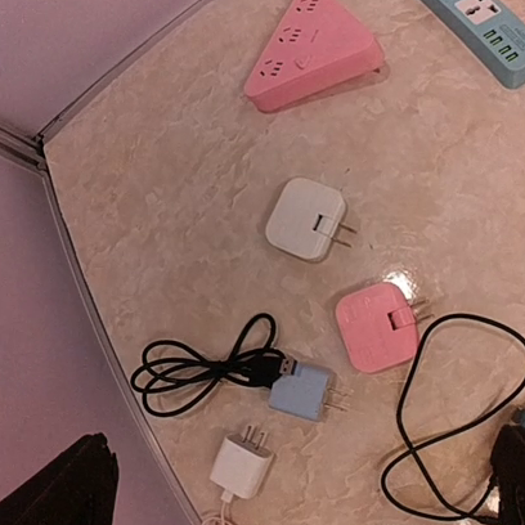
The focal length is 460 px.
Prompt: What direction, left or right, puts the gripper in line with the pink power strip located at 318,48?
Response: right

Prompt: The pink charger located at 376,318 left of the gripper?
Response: no

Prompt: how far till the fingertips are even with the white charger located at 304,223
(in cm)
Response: 29 centimetres

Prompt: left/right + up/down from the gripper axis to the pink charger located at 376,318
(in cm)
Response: 6 centimetres to the right and 12 centimetres down

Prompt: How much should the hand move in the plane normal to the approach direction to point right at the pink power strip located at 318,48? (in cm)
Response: 2 centimetres to the right and 7 centimetres up

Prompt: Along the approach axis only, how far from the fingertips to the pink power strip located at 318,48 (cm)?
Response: 37 centimetres

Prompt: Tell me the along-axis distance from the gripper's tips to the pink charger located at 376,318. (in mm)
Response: 222 millimetres

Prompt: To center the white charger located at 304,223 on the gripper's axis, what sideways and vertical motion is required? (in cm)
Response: 1 centimetre to the right and 7 centimetres down

